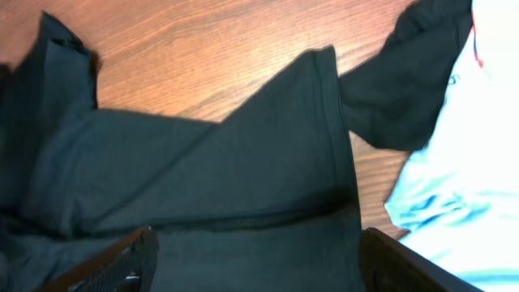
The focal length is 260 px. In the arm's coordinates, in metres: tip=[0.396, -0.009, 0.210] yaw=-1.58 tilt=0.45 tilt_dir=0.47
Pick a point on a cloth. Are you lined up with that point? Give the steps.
Cloth: at (452, 202)
Going straight down, the gripper lands at: (298, 169)
Gap right in the picture ≈ 0.154 m
Gap up in the picture ≈ -0.026 m
Picture right, in the arm's axes = (cos(yaw), sin(yaw)) = (cos(-1.58), sin(-1.58)) = (-0.009, -1.000)
Picture up, in the arm's axes = (-sin(yaw), cos(yaw)) = (1.000, -0.009)
Move = gap right × picture right + gap up × picture up = 0.154 × (-0.009, -1.000) + (-0.026) × (1.000, -0.009) = (-0.027, -0.154) m
Goal = tip + move = (0.396, -0.009) + (-0.027, -0.154) = (0.369, -0.163) m
Distance to move = √((-0.027)² + (-0.154)²) = 0.156 m
Lined up (within 0.02 m)? 0.156 ≥ 0.02, so no
